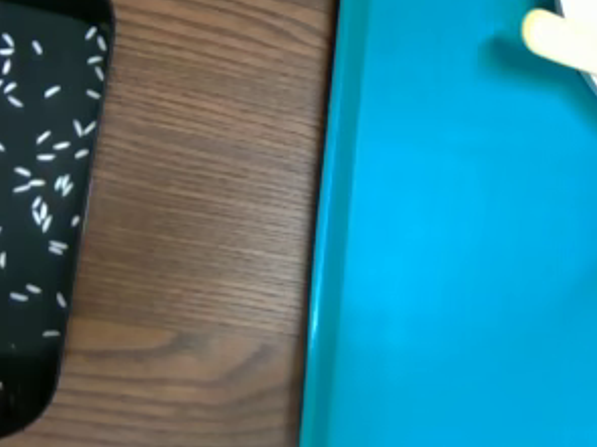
Depth to the spot at pixel (124, 359), please. Use cm. About 30.6 centimeters from the camera.
How far off is the spot at pixel (134, 15) from whoever took this picture, in cm? Depth: 31.7 centimeters.
Report the depth value at the spot at pixel (547, 409). Use cm. Close to 32.3 centimeters.
Range to the spot at pixel (51, 332), in cm? I'd estimate 30.2 centimeters.
Need depth of the spot at pixel (545, 344) from the camera. Use cm. Close to 32.5 centimeters.
Could you check if the spot at pixel (391, 239) is closer to the camera than 10 centimeters? (Y/N) N.
